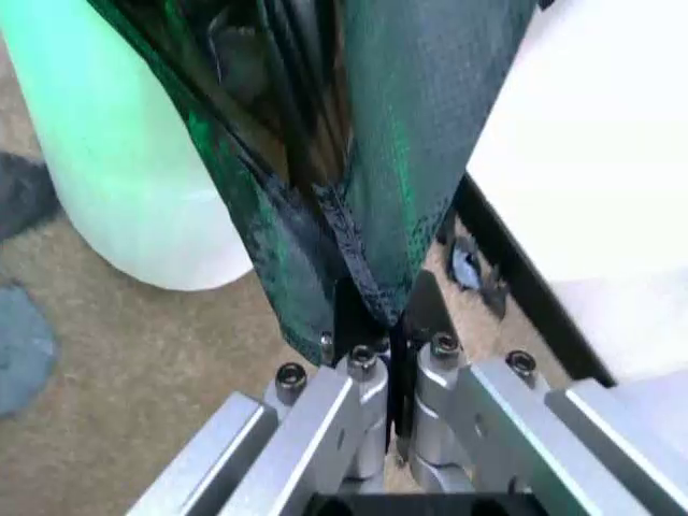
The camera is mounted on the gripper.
Can you tell how far the spot at pixel x=473, y=325 is from the camera?
471 millimetres
depth of the spot at pixel x=600, y=346
496 millimetres
Checking: how far is the spot at pixel x=619, y=48 from my camera right now?
350 millimetres
What is the direct line distance between the spot at pixel x=572, y=353 and the spot at pixel x=103, y=461?
587 millimetres
Check whether the distance from the camera to the spot at pixel x=149, y=384 is below 100 millimetres.
No
Say the depth of the spot at pixel x=572, y=353.
520 millimetres
